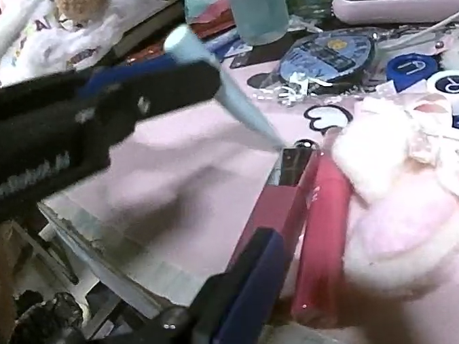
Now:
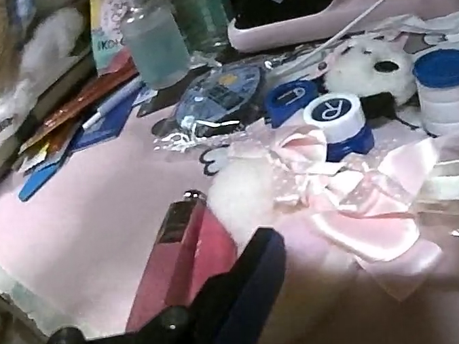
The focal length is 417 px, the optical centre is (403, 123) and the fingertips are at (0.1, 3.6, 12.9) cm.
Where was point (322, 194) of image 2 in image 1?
[452, 157]
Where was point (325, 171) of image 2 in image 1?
[455, 136]
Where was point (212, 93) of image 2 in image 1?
[322, 55]
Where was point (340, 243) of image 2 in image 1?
out of view
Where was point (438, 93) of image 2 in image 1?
out of view
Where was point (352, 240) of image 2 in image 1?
out of view
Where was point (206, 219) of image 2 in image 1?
[323, 167]
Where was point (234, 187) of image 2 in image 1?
[366, 139]
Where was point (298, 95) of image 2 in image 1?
[418, 67]
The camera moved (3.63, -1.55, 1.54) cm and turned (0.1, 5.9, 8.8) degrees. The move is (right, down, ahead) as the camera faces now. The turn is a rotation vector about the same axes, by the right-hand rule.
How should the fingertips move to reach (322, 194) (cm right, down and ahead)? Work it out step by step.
In image 1: (452, 157)
Lens distortion: small
Corrected for the turn = (452, 157) rotated by (-0.1, -5.9, -8.8) degrees = (414, 153)
Disparity in x = 414 - 322 = 92 px
Pixels from centre = 414 - 403 = 11 px
Depth = (focal length × move right - pixels from centre × move ahead) / disparity = (417 × 3.63 - 11 × 1.54) / 92 = (1513.71 - 16.94) / 92 = 1496.77 / 92 = 16.3 cm
Right of the camera = (x - centre x) × depth / focal length = (322 - 403) × 16.3 / 417 = -3.2 cm
Down from the camera = (y - centre y) × depth / focal length = (194 - 123) × 16.3 / 417 = 2.8 cm
From the fingertips = (right, down, depth) - fingertips = (-3.2, 2.8, 16.3) - (0.1, 3.6, 12.9) = (-3.3, -0.8, 3.4) cm
Between the fingers? no
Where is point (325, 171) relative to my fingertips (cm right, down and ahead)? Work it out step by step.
In image 1: (455, 136)
Lens distortion: small
Corrected for the turn = (455, 136) rotated by (-0.1, -5.9, -8.8) degrees = (413, 132)
Disparity in x = 413 - 325 = 88 px
Pixels from centre = 413 - 403 = 10 px
Depth = (focal length × move right - pixels from centre × move ahead) / disparity = (417 × 3.63 - 10 × 1.54) / 88 = (1513.71 - 15.4) / 88 = 1498.31 / 88 = 17.0 cm
Right of the camera = (x - centre x) × depth / focal length = (325 - 403) × 17.0 / 417 = -3.2 cm
Down from the camera = (y - centre y) × depth / focal length = (171 - 123) × 17.0 / 417 = 2.0 cm
From the fingertips = (right, down, depth) - fingertips = (-3.2, 2.0, 17.0) - (0.1, 3.6, 12.9) = (-3.3, -1.6, 4.1) cm
Between the fingers? no
